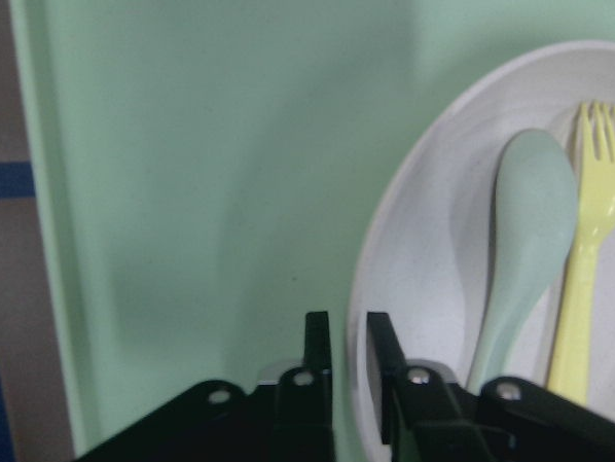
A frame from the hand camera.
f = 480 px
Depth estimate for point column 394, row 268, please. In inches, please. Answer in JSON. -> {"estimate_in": 6.6}
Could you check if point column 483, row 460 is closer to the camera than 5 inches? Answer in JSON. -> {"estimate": true}
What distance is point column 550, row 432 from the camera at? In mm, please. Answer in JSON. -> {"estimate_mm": 92}
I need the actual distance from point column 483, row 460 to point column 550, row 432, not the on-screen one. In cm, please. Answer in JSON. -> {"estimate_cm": 2.3}
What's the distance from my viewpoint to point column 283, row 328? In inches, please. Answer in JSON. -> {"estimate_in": 6.5}
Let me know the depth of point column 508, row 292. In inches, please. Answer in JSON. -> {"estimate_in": 7.1}
